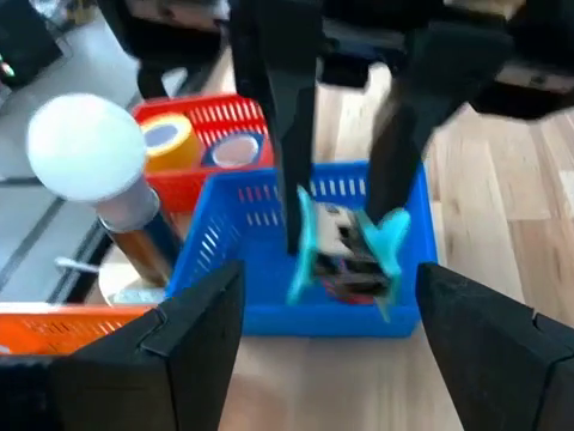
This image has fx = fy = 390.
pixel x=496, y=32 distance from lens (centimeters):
12.1
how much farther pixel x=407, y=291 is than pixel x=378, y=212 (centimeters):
12.1
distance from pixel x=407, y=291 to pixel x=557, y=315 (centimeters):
9.0
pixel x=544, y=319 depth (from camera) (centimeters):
7.1
